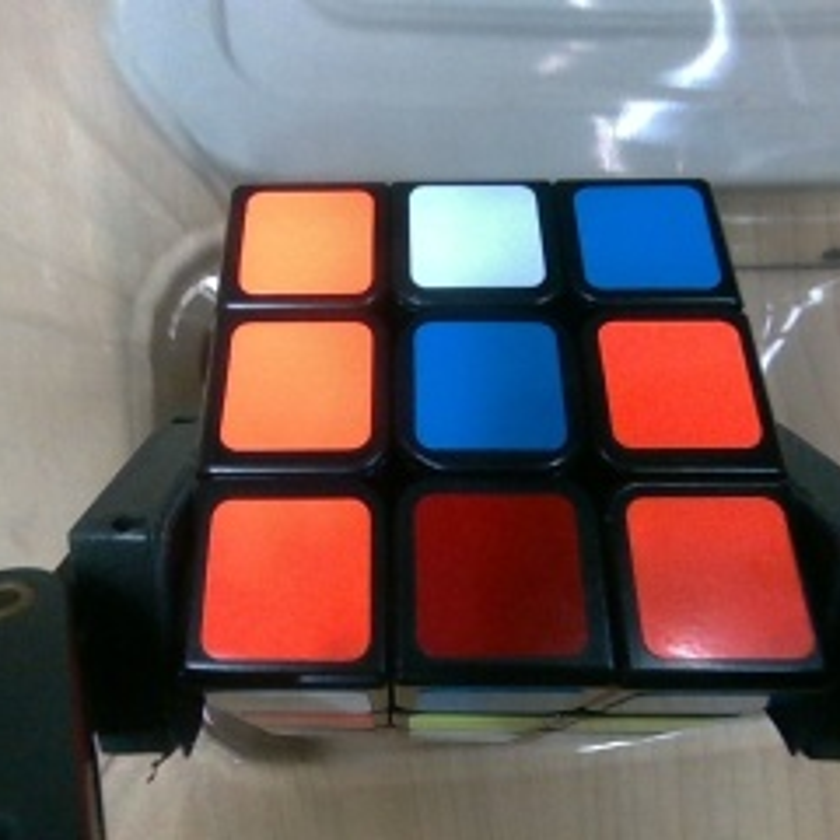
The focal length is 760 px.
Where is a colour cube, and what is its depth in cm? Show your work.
Pixel: (498, 565)
Edges: (204, 460), (778, 460)
Size in pixels = 778 - 204 = 574 px
Real size ≈ 5.8 cm
Depth = focal length · real size / size in pixels = 760 · 5.8 / 574 = 7.7 cm
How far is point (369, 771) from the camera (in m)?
0.182
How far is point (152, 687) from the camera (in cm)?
7.3
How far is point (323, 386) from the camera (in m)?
0.080
